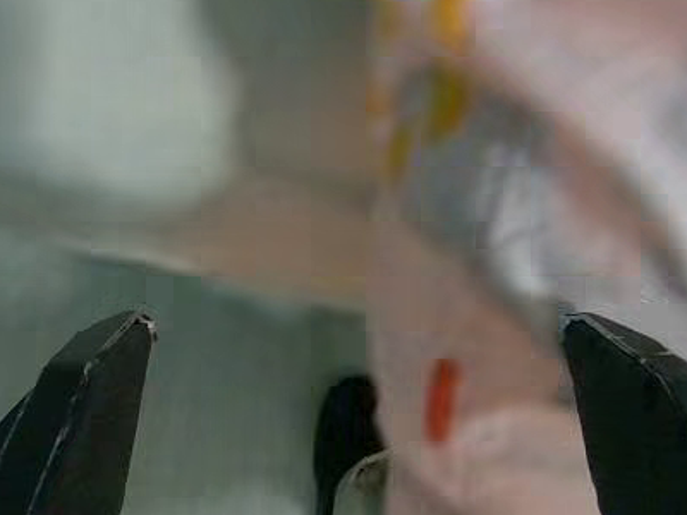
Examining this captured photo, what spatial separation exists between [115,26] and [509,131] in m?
0.16

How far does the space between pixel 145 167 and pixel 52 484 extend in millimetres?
165

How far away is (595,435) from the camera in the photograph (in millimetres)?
102

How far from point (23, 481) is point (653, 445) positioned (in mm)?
73

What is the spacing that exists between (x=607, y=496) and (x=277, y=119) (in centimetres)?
16.2

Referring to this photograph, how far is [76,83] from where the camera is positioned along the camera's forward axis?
0.22 meters

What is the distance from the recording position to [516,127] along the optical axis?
0.362ft

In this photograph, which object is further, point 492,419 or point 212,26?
point 212,26

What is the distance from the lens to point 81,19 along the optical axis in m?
0.22

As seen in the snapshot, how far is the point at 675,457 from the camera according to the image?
0.270ft

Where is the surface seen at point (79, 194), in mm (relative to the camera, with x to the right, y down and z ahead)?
(-87, -21, 226)

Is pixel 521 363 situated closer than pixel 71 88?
Yes

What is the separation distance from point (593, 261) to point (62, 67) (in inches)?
7.21

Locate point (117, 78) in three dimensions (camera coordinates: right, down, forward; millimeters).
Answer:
(-74, -59, 223)

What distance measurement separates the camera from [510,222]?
113mm

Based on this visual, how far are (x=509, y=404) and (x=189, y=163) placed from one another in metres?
0.14

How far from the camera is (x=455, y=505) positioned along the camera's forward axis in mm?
133

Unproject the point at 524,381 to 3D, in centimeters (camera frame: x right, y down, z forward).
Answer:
(2.9, 2.0, 11.5)

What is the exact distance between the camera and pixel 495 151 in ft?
0.37

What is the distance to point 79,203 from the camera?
0.23 m

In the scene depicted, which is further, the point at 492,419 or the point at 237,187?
the point at 237,187
